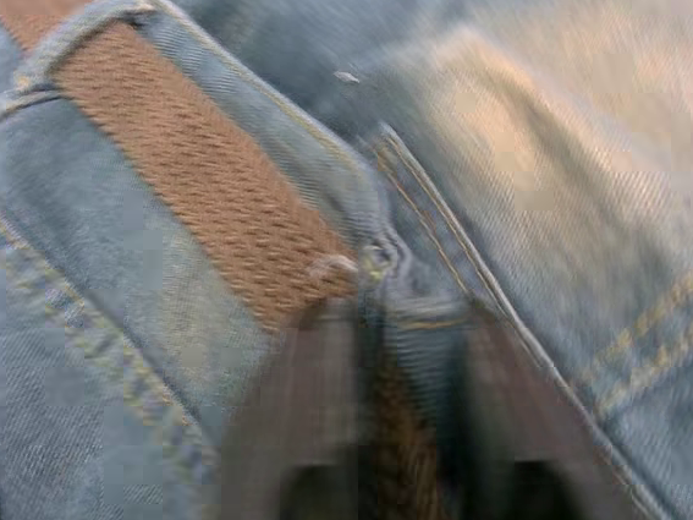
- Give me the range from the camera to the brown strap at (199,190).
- 4.3 inches
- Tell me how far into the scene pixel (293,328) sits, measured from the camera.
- 3.1 inches
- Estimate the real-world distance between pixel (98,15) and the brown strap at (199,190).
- 2.4 inches
